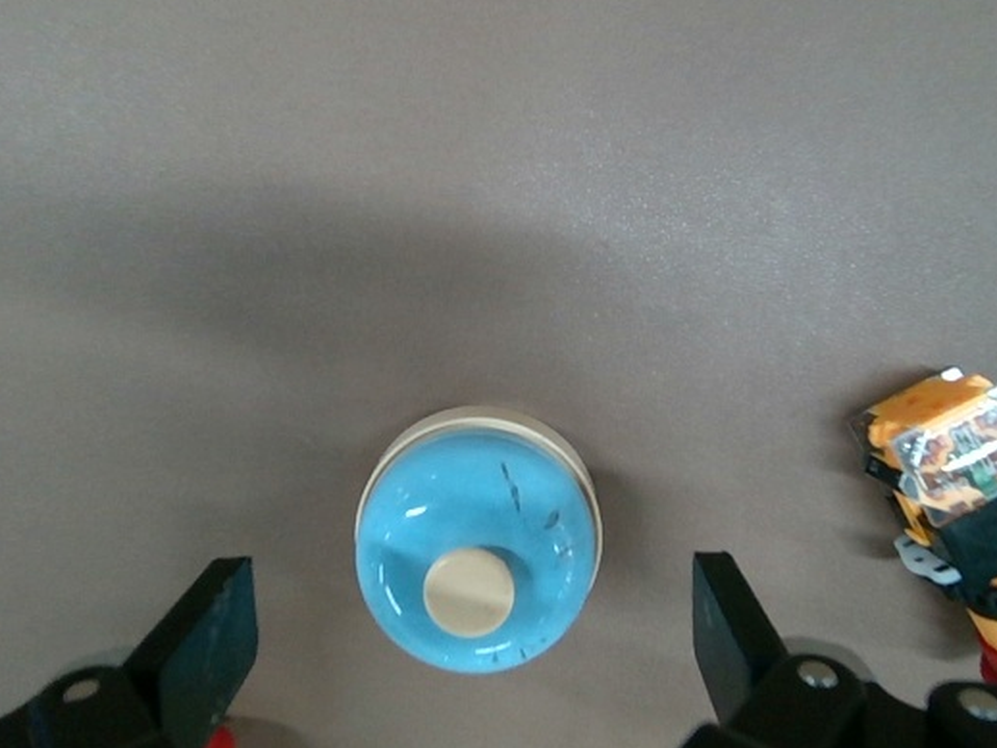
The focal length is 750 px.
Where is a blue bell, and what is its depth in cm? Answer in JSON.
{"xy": [476, 539], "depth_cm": 16.5}
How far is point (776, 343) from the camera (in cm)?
19.6
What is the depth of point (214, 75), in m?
0.20
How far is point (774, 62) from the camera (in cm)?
19.1
